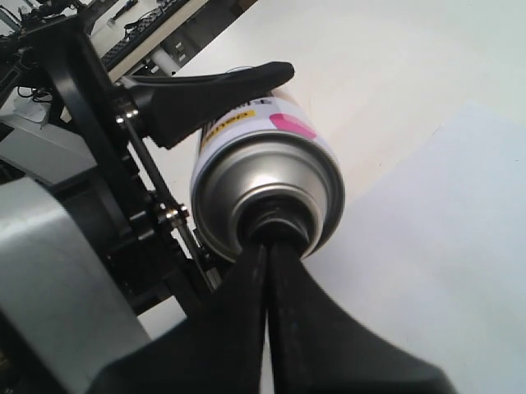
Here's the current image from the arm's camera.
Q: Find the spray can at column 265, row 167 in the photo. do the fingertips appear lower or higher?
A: Lower
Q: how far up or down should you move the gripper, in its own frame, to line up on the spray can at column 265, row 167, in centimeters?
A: up by 3
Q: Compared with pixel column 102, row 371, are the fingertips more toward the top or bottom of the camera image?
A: Top
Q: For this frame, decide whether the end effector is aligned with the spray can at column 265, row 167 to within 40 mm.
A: Yes
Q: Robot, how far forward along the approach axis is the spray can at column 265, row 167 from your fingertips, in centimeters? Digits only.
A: 3
